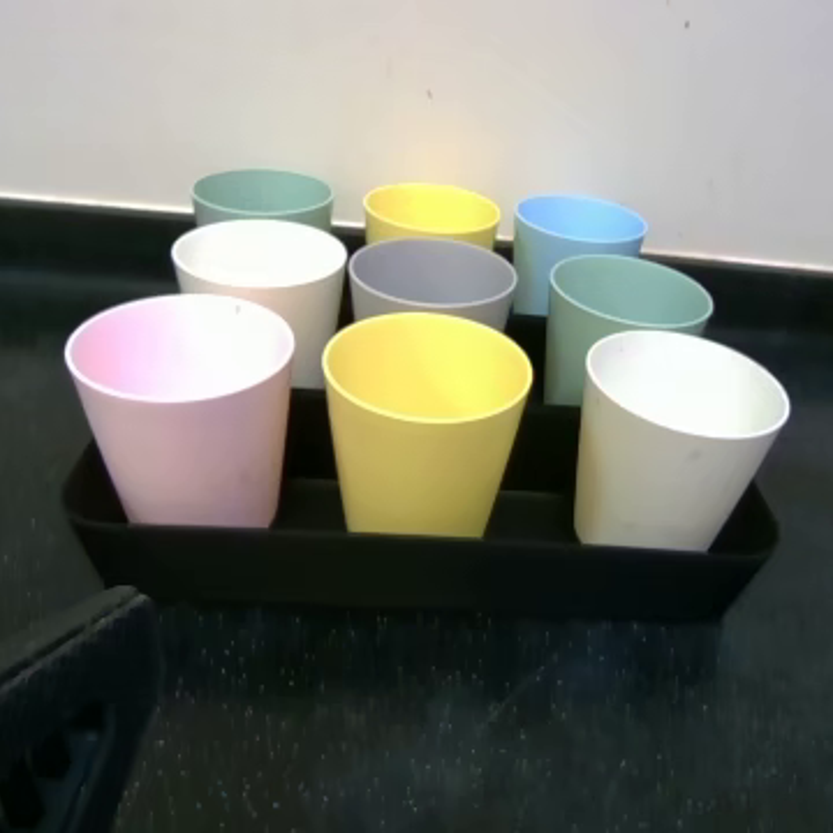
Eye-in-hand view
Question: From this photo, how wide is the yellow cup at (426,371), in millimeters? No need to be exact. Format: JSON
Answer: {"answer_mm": 66}

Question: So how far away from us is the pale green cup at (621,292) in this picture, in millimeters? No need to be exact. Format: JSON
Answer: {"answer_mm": 392}

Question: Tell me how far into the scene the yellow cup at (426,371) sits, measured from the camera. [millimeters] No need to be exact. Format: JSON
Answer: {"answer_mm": 316}

